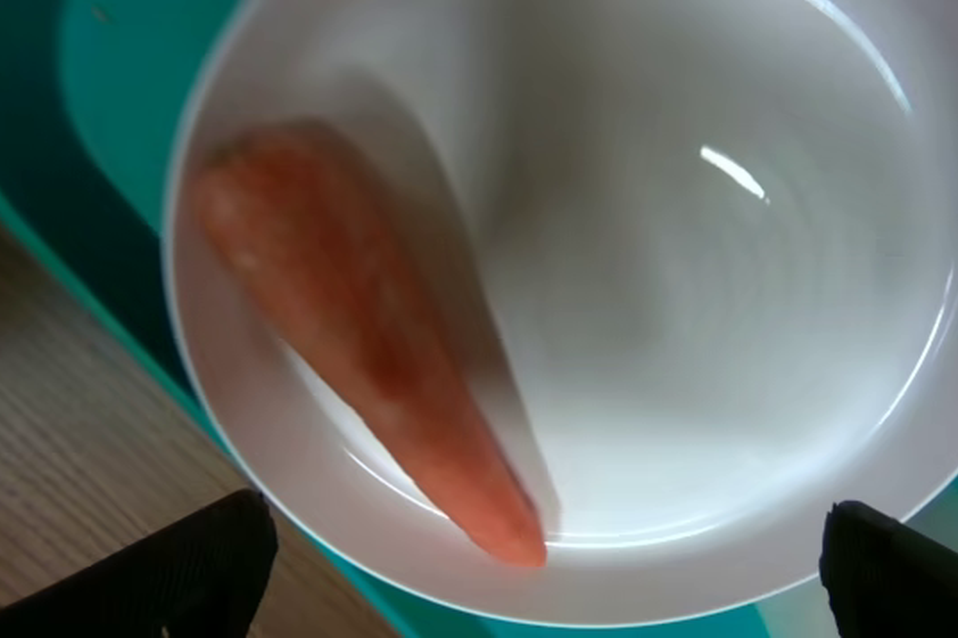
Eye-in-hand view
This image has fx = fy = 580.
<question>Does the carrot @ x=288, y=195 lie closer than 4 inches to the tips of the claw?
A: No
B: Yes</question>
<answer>B</answer>
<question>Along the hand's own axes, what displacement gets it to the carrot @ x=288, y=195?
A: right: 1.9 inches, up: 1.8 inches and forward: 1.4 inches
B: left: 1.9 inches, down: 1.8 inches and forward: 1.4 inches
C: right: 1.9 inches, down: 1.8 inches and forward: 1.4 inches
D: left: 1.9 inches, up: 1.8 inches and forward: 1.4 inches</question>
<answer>D</answer>
